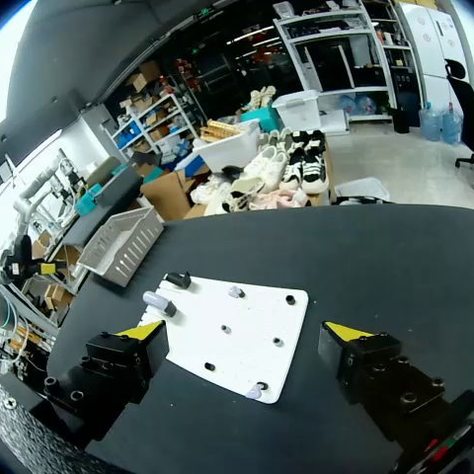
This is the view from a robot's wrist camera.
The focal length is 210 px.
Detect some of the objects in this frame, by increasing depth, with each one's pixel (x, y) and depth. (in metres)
1. white pegboard: [235, 337], 0.272 m
2. gray plastic basket: [147, 245], 0.548 m
3. black and white sneaker: [314, 178], 0.776 m
4. white sneaker: [242, 192], 0.817 m
5. black and white sneaker: [291, 179], 0.843 m
6. white sneaker: [272, 175], 0.915 m
7. white sneaker: [257, 165], 0.957 m
8. white plastic bin: [299, 111], 1.076 m
9. white plastic bin: [237, 150], 1.143 m
10. cardboard box: [166, 193], 1.591 m
11. cardboard box: [159, 115], 2.960 m
12. cardboard box: [159, 132], 3.280 m

